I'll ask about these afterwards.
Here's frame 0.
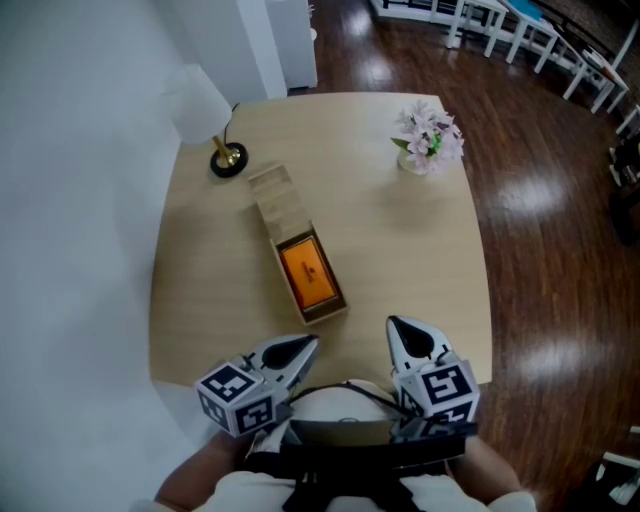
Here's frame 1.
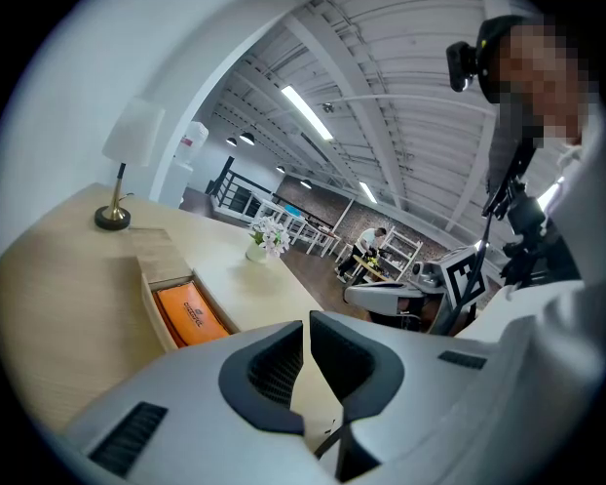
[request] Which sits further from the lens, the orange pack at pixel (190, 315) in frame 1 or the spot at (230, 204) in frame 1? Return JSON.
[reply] {"answer": "spot at (230, 204) in frame 1"}
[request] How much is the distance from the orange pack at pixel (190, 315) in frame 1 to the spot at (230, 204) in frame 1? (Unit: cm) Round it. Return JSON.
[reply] {"answer_cm": 377}
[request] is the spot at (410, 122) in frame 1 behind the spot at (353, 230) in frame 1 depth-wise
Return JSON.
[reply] {"answer": false}
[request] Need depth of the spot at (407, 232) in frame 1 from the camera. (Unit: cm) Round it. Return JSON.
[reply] {"answer_cm": 410}
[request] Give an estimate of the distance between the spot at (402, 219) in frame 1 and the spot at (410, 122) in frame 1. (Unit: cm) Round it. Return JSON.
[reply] {"answer_cm": 332}
